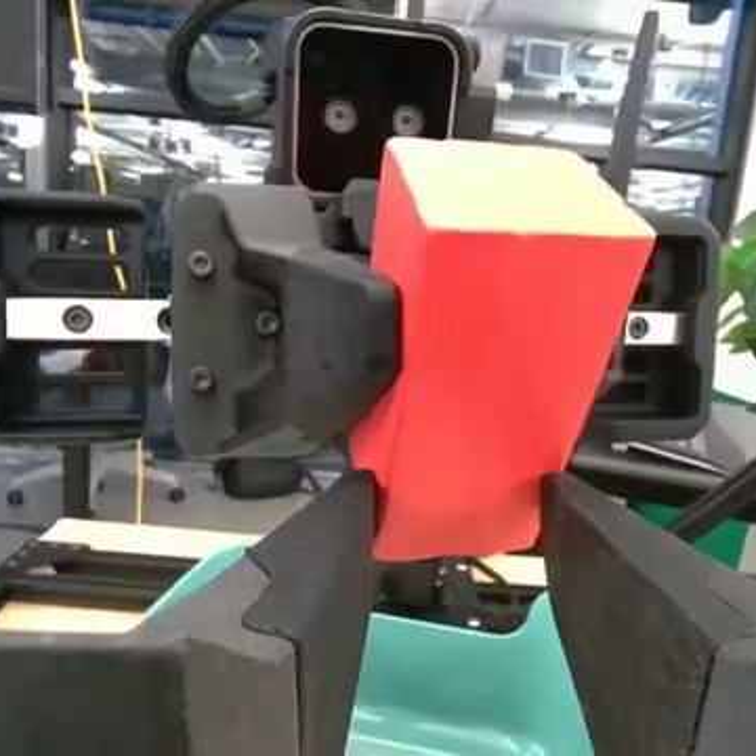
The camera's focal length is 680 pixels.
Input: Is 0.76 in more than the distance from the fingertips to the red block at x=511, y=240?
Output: No.
